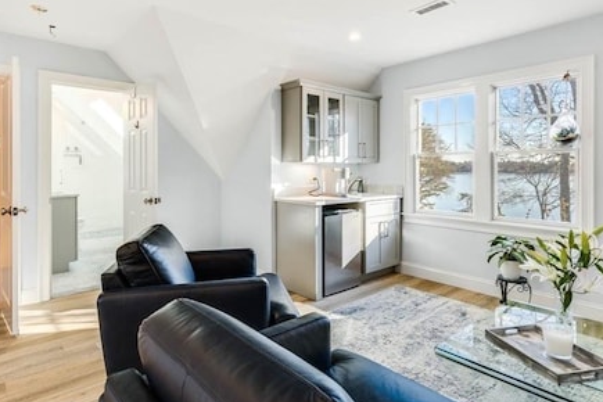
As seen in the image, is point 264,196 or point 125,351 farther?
point 264,196

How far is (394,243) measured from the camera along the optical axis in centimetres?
434

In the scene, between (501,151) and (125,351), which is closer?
(125,351)

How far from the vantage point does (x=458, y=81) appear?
3.80m

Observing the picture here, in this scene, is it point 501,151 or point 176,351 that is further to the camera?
point 501,151

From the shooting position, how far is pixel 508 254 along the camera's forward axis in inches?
120

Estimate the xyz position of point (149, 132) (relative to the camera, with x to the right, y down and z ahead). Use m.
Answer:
(-1.45, -0.66, 3.60)

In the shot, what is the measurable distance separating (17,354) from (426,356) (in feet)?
8.84

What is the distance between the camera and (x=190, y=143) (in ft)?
14.1

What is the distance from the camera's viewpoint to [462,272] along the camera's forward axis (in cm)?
391

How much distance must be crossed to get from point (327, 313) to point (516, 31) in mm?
2981

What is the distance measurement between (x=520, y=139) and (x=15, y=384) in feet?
13.8

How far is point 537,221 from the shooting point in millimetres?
3455

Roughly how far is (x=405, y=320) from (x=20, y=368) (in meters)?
2.66

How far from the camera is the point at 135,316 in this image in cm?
184

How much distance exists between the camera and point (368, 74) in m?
4.39

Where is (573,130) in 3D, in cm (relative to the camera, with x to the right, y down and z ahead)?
(225, -59, 312)

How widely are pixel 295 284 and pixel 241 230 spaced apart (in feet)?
3.05

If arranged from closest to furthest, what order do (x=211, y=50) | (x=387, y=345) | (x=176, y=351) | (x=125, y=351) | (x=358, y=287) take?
(x=176, y=351)
(x=125, y=351)
(x=387, y=345)
(x=211, y=50)
(x=358, y=287)

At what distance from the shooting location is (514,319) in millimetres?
2119

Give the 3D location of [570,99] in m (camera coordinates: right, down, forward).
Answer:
(2.31, -0.88, 3.21)

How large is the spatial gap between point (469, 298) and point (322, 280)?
4.50 ft

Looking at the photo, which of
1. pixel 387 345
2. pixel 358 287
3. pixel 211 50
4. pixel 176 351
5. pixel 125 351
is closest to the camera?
pixel 176 351
